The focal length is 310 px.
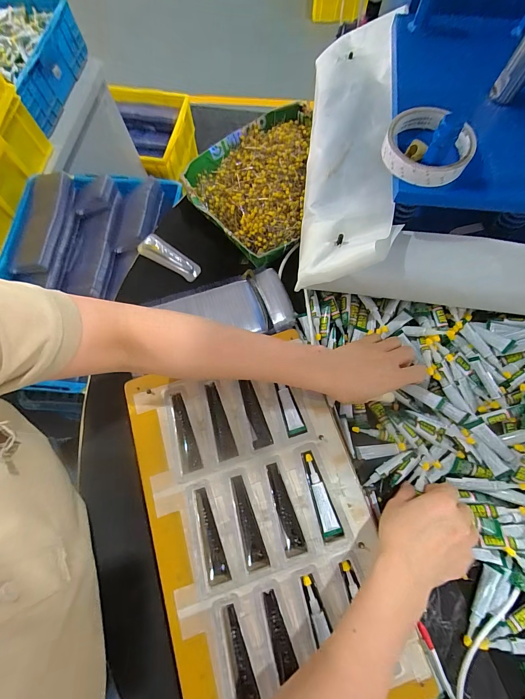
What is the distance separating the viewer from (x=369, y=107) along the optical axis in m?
0.457

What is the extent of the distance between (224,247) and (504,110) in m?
0.392

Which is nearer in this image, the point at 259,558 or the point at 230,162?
the point at 259,558

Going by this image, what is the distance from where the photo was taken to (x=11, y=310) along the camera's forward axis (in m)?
0.207

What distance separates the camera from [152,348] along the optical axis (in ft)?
0.938

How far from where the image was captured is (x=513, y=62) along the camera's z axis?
0.344 metres

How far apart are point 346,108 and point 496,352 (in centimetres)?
40.9

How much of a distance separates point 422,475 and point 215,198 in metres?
0.478

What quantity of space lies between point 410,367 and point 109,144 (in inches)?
49.33

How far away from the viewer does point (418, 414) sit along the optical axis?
1.243 feet

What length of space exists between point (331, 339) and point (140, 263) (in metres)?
0.314

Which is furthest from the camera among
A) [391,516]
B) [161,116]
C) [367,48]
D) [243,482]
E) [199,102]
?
[199,102]

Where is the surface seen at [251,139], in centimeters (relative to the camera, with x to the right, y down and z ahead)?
(-1.7, -33.9, 50.5)

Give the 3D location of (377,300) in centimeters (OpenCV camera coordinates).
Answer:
(16.4, -7.0, 44.6)

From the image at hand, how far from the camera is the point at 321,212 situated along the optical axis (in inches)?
16.05

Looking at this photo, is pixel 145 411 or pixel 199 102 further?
pixel 199 102

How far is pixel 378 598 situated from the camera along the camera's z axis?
0.250 m

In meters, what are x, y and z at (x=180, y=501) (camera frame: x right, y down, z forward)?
(-0.089, 0.165, 0.339)

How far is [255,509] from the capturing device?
337 millimetres

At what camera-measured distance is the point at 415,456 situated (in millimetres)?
378

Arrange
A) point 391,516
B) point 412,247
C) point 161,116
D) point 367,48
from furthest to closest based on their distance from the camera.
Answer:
point 161,116 > point 367,48 > point 412,247 > point 391,516

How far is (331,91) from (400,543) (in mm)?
611

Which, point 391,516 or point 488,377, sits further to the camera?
point 488,377
